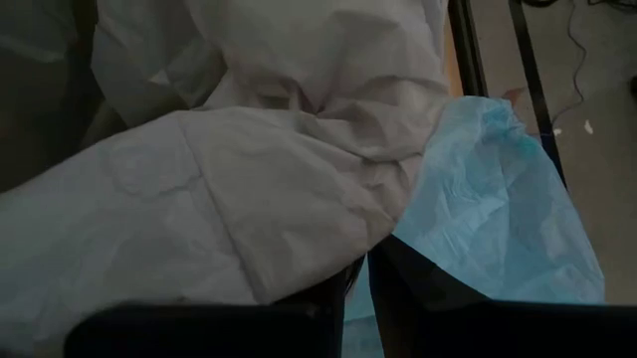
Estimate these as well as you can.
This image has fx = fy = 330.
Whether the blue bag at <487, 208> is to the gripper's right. Yep
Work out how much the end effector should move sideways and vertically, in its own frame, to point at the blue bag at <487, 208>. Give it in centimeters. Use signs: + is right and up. [10.5, -4.2]
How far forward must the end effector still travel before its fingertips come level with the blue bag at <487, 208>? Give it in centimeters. 10.9
